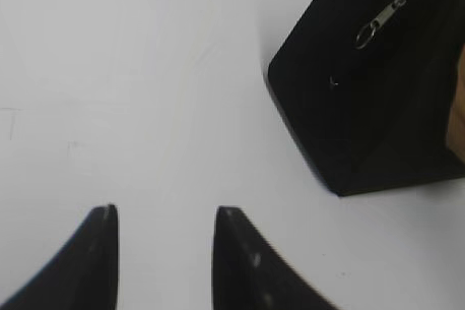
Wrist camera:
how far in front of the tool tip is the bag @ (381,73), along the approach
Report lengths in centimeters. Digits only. 24.1
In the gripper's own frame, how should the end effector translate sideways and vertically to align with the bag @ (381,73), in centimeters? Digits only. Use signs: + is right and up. [15.3, -2.8]
